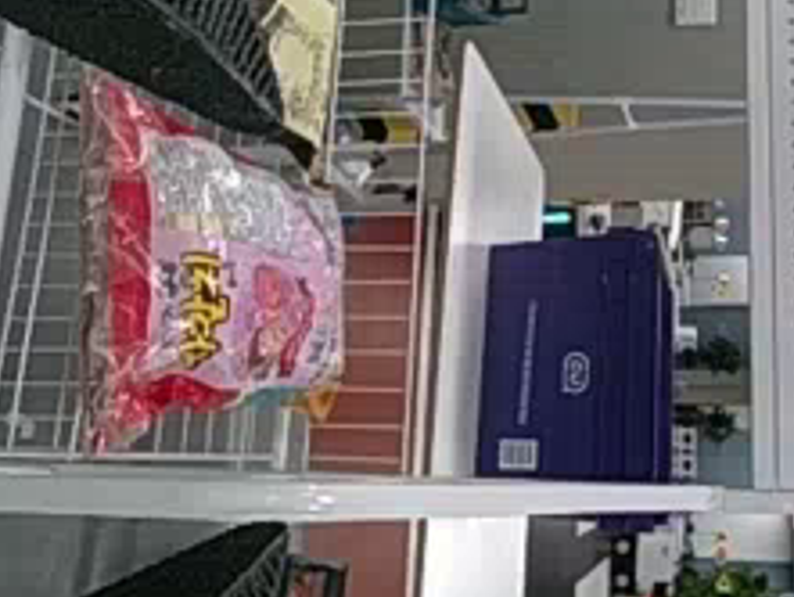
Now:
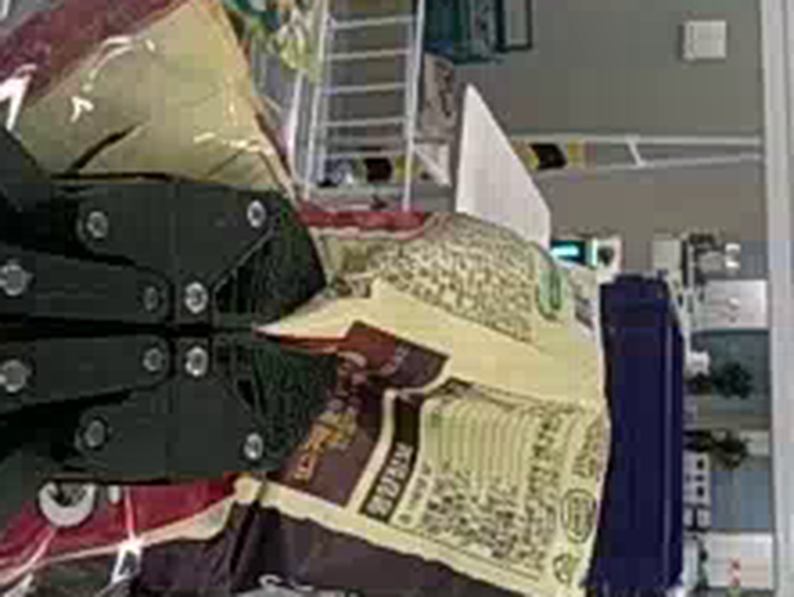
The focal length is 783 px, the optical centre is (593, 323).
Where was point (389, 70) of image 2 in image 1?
[392, 36]
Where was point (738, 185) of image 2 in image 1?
[725, 149]
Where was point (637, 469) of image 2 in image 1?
[627, 410]
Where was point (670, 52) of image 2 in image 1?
[662, 17]
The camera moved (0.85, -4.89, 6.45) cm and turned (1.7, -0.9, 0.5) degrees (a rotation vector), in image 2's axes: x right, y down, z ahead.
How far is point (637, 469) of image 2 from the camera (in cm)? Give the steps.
Same point in image 1: (627, 410)
Lens distortion: small
Without the rotation = (627, 410) rotated by (-1.7, 0.9, -0.5) degrees = (640, 433)
Parallax in y = 433 - 469 = -36 px
Pixels from centre = 433 - 323 = 110 px
Depth = (focal length × move down - pixels from centre × move ahead) / parallax = (783 × (-4.89) - 110 × 6.45) / (-36) = (-3828.87 - 709.5) / (-36) = -4538.37 / (-36) = 126.1 cm
